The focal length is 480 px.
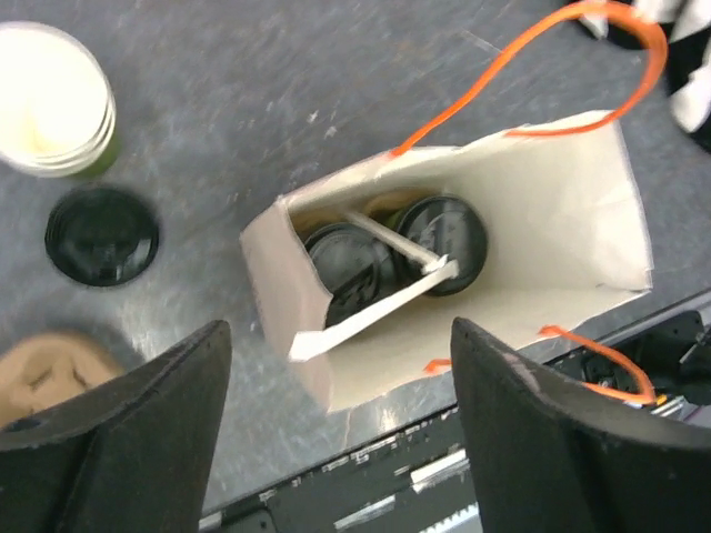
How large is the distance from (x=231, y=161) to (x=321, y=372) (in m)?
0.306

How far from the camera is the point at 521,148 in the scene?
0.349 metres

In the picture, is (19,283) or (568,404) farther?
(19,283)

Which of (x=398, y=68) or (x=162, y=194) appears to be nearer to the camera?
(x=162, y=194)

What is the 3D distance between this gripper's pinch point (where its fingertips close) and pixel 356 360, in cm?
16.3

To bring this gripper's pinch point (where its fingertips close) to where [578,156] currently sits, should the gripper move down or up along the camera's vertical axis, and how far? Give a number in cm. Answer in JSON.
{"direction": "up", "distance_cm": 9.1}

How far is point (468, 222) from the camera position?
0.417 m

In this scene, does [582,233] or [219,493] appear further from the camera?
[219,493]

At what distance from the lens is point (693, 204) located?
66.6 centimetres

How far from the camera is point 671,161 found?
25.75 inches

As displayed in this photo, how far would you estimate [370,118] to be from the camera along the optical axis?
20.71 inches

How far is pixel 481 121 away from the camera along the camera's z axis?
568 mm

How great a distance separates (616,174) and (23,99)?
379 millimetres

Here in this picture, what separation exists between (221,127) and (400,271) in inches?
9.30

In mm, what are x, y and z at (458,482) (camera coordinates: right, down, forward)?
(117, 246, 547)

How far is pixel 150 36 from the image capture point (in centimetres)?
46.0

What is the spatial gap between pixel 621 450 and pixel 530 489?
33 mm

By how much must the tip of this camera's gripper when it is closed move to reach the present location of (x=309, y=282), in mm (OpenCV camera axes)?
(-18, -11, 89)

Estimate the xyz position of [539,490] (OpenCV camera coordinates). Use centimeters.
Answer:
(3.1, 3.8, 8.2)

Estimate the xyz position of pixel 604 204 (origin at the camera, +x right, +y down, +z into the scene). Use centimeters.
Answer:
(15.9, -3.9, 30.8)

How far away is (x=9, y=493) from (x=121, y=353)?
0.443 metres

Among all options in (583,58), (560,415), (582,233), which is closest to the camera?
(560,415)

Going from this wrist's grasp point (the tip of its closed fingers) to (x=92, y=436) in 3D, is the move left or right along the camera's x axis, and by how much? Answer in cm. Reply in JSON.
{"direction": "left", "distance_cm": 3.2}

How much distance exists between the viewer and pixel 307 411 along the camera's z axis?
0.500m

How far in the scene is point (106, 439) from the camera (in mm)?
70

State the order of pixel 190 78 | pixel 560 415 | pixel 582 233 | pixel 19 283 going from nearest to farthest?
pixel 560 415, pixel 582 233, pixel 19 283, pixel 190 78

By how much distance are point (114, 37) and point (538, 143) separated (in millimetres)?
397
